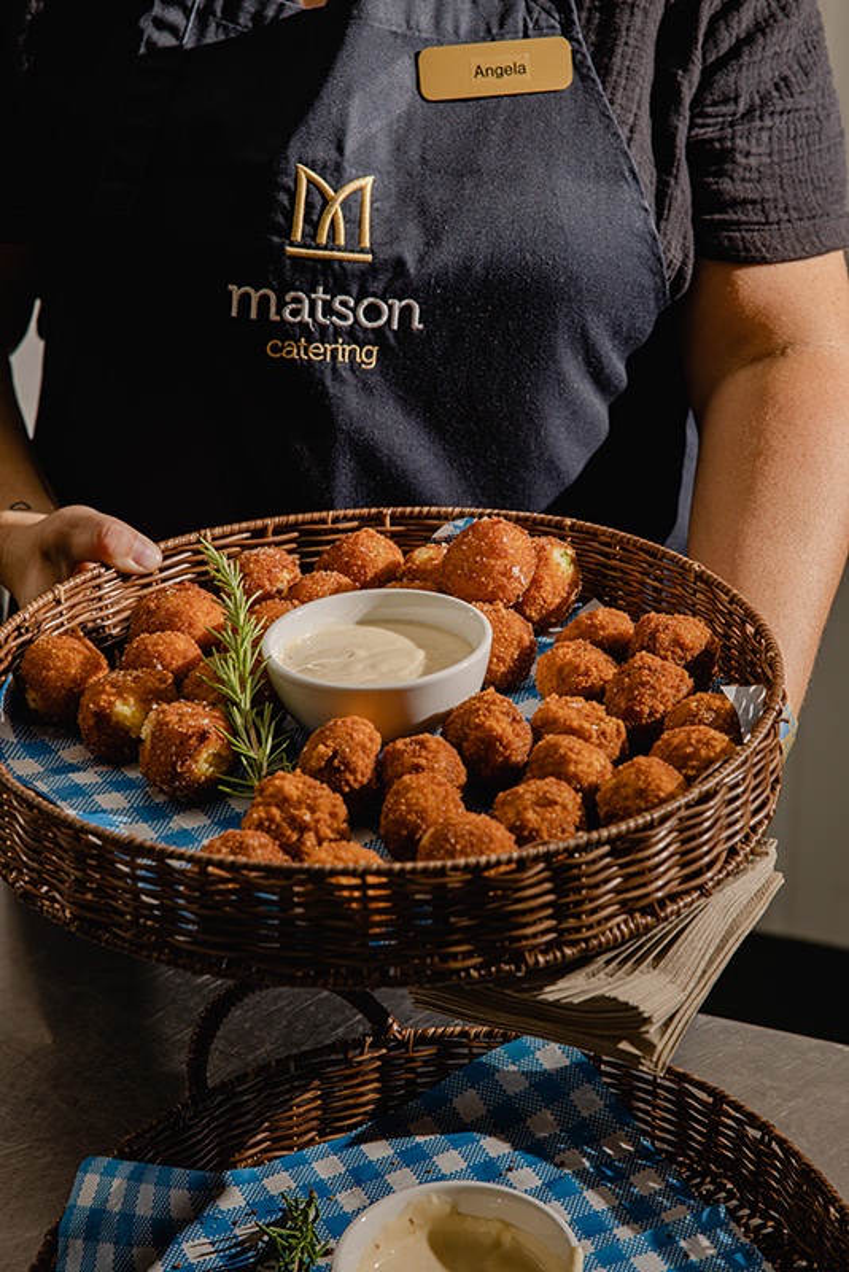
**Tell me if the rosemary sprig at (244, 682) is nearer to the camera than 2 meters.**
yes

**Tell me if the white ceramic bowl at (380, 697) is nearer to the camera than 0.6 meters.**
no

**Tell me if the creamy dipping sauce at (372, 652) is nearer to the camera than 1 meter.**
yes

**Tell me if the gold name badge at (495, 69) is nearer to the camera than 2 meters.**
yes

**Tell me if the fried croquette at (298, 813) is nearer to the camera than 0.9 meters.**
yes

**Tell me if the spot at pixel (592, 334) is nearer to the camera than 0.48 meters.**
no

